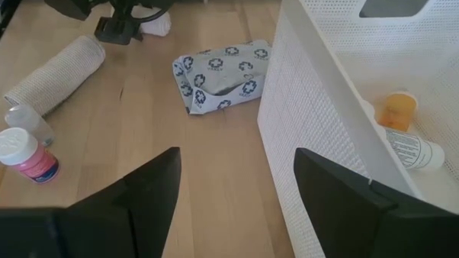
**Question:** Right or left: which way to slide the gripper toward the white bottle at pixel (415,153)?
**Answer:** Right, judging by the image.

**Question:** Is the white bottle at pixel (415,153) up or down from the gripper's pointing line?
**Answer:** To aim directly at the white bottle at pixel (415,153), the end effector must shift, in its own frame, down.

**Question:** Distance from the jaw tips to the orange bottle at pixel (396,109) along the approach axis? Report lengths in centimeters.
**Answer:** About 26.6 centimeters.

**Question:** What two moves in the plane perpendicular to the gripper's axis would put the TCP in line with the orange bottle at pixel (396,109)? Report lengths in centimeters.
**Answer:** Move 27.4 centimeters to the right and 6.4 centimeters down.

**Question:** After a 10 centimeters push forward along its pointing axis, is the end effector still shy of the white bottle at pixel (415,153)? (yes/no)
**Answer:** Yes

